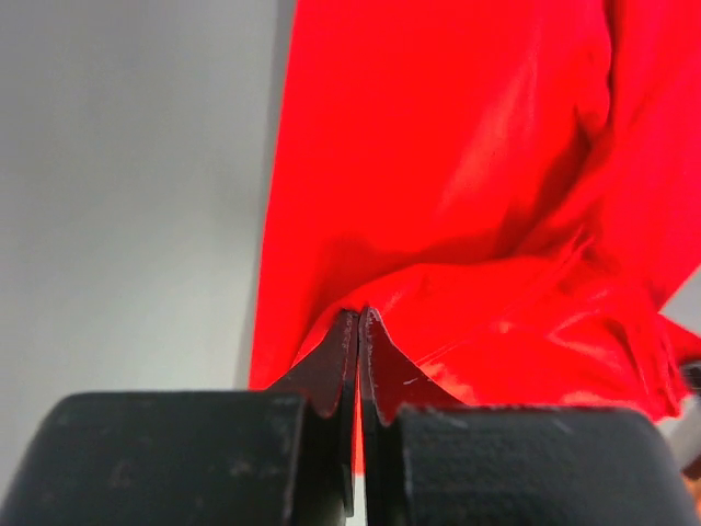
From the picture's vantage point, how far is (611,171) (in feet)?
0.576

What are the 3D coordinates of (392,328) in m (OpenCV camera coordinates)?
(0.015, 0.026, 0.175)

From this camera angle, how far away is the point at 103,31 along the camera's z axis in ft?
0.386

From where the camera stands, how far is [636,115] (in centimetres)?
17.1

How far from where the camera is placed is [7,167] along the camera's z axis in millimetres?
128

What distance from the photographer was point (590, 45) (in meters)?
0.155

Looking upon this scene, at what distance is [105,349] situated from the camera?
169mm

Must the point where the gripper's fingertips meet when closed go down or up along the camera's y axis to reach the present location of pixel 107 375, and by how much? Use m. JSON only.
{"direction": "down", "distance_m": 0.027}

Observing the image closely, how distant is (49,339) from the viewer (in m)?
0.160

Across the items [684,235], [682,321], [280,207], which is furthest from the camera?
[682,321]

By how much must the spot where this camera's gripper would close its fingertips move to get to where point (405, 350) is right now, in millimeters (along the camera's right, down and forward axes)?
(20, 17, 28)

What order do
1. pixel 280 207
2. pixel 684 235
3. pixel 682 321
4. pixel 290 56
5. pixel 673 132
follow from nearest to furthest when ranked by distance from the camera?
pixel 290 56
pixel 280 207
pixel 673 132
pixel 684 235
pixel 682 321

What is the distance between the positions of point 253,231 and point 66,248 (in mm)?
63

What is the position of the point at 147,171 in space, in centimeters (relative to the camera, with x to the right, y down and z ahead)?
(-6.9, -3.0, 14.0)

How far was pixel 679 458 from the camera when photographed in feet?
1.333

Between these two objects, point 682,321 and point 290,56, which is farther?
point 682,321

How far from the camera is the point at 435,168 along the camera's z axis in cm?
15.8

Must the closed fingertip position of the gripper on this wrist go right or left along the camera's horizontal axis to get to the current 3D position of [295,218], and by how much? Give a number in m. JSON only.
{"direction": "left", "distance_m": 0.023}

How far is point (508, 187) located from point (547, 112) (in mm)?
32

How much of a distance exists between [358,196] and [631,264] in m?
0.135

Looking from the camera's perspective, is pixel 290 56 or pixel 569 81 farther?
pixel 569 81

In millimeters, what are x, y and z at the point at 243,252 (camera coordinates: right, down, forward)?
(-43, -4, 165)

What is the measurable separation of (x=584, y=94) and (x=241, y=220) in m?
0.140

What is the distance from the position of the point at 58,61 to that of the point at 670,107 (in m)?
0.218

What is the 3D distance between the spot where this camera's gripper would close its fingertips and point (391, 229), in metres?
0.037

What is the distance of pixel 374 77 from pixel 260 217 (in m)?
0.064

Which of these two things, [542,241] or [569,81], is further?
[542,241]
